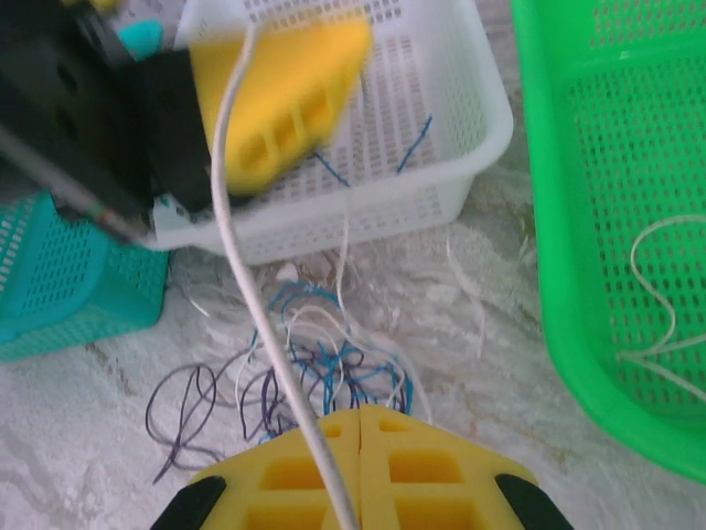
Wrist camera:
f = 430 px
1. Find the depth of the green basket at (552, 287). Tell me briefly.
Close to 19.9 cm.
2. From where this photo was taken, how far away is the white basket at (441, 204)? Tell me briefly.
Roughly 30.0 cm from the viewpoint.
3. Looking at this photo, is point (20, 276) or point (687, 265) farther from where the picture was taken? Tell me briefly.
I think point (20, 276).
